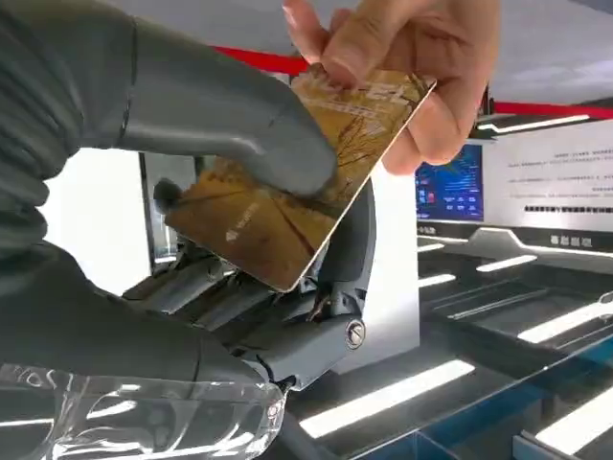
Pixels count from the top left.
depth of the surface at (600,237)
In cm, please. Return JSON. Answer: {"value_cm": 523}
Relative to the surface at (537,391), how far back does the surface at (550,199) sit? In cm, please. Return JSON. Answer: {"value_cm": 335}
What's the depth of the surface at (584,151) in this frame? In cm, please. Return JSON. Answer: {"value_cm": 553}
What distance is the surface at (404,236) from the camera at? In cm, please. Return JSON. Answer: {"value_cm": 346}
Need to know the nearer one: the surface at (529,216) or the surface at (576,429). Return JSON. Answer: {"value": "surface at (576,429)"}
Please estimate how far the surface at (600,237) lies from the surface at (550,199). In cm, please. Return JSON. Answer: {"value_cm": 82}
What's the straight distance from the surface at (529,216) over to the surface at (576,429)? In cm, please. Return JSON. Answer: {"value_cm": 444}
How much distance lies between the surface at (584,151) and the surface at (537,391), point to point? In cm, please. Return JSON. Answer: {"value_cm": 453}
